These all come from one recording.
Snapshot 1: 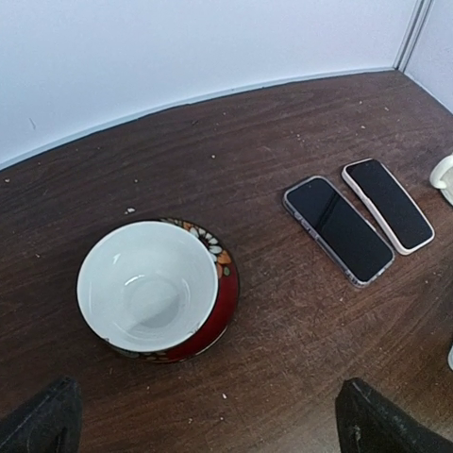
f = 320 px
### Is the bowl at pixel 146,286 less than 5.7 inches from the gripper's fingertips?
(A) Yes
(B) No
B

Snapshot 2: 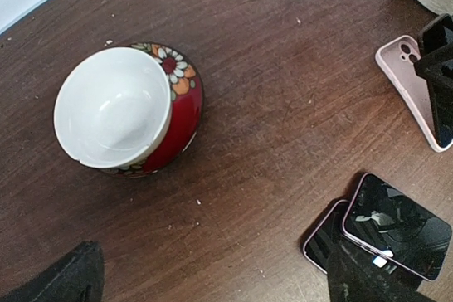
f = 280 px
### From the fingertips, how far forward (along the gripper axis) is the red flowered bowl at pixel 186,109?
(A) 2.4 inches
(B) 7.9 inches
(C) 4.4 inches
B

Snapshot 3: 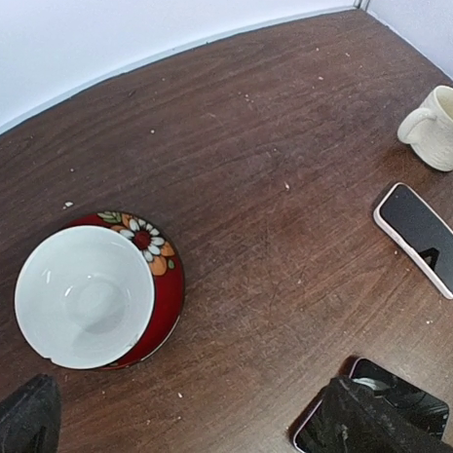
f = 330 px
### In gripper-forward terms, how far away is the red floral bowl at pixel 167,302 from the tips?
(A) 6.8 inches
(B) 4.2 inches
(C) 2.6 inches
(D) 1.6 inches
A

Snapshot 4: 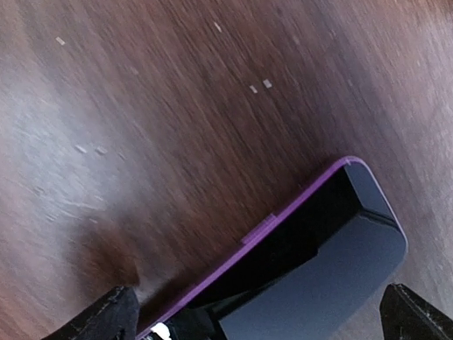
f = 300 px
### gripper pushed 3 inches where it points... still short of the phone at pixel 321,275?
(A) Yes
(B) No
B

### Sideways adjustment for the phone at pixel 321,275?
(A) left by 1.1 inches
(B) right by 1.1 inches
B

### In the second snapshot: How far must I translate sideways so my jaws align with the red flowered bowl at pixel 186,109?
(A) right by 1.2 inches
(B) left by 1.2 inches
B

